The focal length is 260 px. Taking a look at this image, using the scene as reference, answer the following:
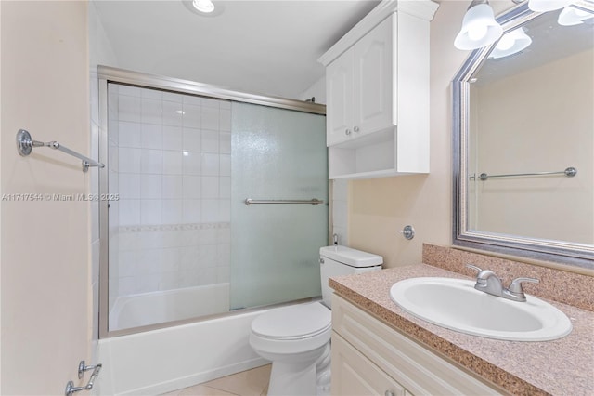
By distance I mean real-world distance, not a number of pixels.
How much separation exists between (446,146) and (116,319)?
2394mm

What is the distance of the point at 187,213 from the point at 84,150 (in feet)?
4.73

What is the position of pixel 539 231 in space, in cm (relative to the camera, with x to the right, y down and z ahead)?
(86, 12, 93)

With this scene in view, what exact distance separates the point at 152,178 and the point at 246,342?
5.40ft

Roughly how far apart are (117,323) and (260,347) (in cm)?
124

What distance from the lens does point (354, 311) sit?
3.06 ft

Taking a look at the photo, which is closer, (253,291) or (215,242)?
(253,291)

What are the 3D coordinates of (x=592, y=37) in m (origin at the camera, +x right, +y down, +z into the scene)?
(0.93, -0.50, 0.82)

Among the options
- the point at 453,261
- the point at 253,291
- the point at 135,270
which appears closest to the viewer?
the point at 453,261

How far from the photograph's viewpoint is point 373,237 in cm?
169

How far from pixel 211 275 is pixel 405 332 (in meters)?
2.26

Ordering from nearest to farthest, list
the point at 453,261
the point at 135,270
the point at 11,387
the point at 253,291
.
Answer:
1. the point at 11,387
2. the point at 453,261
3. the point at 253,291
4. the point at 135,270

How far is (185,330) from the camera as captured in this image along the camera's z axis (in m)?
1.63

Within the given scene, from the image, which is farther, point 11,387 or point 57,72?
point 57,72

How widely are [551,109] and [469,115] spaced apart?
29 centimetres

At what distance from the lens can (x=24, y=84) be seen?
69 centimetres

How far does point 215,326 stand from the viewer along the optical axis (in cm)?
171

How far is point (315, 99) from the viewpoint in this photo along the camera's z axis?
2.34 meters

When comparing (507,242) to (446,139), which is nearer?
(507,242)

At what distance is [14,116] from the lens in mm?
641

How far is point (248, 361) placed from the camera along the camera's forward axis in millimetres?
1775

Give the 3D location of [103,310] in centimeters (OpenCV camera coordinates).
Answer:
(-108, 63, 147)

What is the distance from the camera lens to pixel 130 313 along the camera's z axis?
7.23 ft
